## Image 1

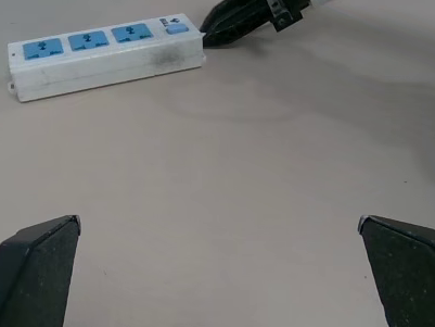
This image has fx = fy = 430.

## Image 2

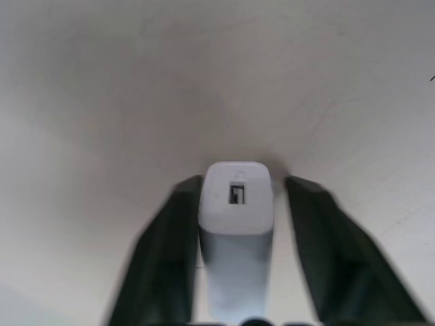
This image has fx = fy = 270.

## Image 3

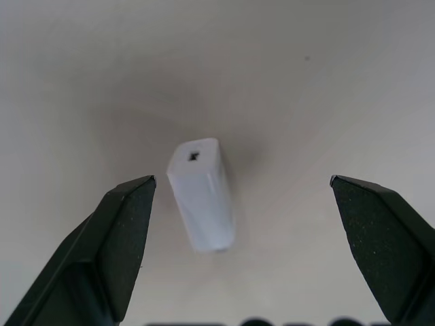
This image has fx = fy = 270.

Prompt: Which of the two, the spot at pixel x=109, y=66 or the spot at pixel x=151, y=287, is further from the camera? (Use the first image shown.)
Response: That's the spot at pixel x=109, y=66.

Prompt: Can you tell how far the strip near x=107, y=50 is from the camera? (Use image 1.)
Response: Estimated at 367 mm.

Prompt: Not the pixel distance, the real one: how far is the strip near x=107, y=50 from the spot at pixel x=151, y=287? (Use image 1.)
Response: My estimate is 222 mm.

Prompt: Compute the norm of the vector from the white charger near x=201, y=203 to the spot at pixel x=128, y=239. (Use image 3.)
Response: It comes to 41 mm.

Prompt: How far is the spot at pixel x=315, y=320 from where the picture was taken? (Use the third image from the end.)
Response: Depth: 222 mm.

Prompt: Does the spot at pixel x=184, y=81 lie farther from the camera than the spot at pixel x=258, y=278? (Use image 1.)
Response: Yes.

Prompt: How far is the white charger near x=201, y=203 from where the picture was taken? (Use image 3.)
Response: Roughly 111 mm from the viewpoint.

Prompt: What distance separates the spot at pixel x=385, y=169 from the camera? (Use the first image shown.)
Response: 315 mm.

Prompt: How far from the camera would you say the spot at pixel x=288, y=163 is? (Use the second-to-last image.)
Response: It's 96 mm away.

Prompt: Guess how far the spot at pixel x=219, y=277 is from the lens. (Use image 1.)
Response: It's 238 mm away.

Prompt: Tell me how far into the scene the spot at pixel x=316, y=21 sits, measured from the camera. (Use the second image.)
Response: It's roughly 73 mm from the lens.

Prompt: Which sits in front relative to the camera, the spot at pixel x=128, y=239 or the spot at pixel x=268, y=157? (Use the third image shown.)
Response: The spot at pixel x=128, y=239 is nearer the lens.

